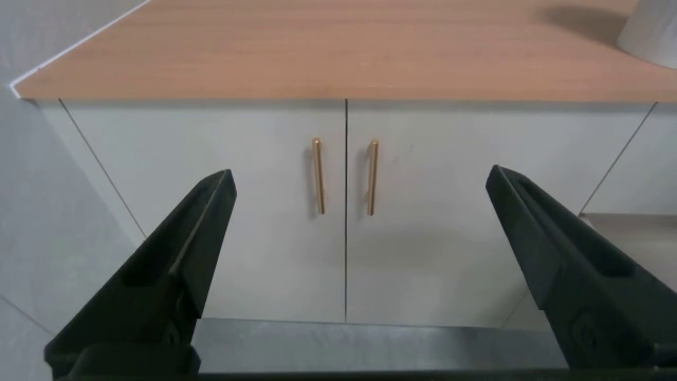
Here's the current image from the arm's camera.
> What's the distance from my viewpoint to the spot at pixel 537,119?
406 millimeters.
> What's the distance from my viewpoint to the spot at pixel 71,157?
486 millimeters.
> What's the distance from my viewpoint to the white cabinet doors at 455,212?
522 millimeters.
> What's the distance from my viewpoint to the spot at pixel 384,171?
469 millimeters.
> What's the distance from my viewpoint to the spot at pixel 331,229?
569 millimeters.
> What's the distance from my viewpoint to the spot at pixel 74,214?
519 millimeters.
